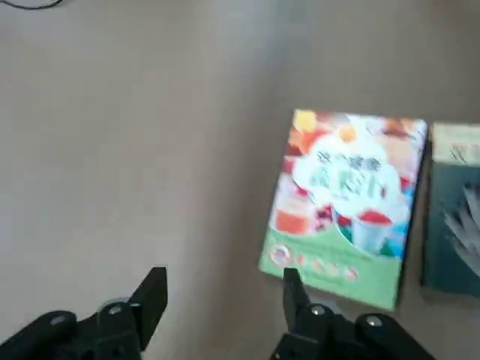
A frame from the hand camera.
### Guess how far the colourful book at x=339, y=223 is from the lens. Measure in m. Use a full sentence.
From where the picture was taken, the colourful book at x=339, y=223 is about 0.386 meters away.

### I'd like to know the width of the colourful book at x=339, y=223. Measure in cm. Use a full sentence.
In reality, the colourful book at x=339, y=223 is 17.4 centimeters wide.

